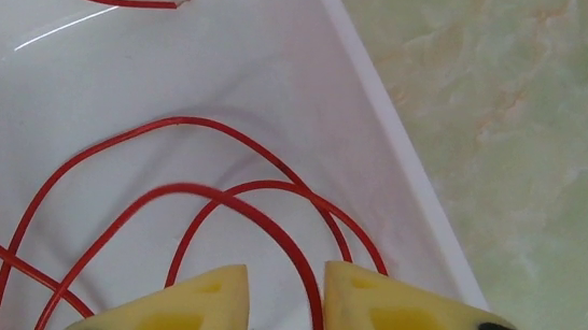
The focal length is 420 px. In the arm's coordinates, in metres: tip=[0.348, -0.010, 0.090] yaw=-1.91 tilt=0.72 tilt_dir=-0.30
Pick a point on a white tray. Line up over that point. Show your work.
White tray: at (362, 76)
Spot straight below the gripper: (293, 265)
Offset right in the picture ≈ 0.022 m
Offset up in the picture ≈ 0.054 m
Picture right, in the arm's axes = (cos(yaw), sin(yaw)) = (cos(-1.91), sin(-1.91)) = (-0.333, -0.943)
Picture up, in the arm's axes = (-sin(yaw), cos(yaw)) = (0.943, -0.333)
Move = offset right · picture right + offset up · picture up = 0.022 · (-0.333, -0.943) + 0.054 · (0.943, -0.333) = (0.044, -0.039) m
Goal = tip + move = (0.348, -0.010) + (0.044, -0.039) = (0.392, -0.049) m
Distance to move = √(0.044² + (-0.039)²) = 0.059 m
Lined up already (within 0.02 m)? 0.059 ≥ 0.02, so no
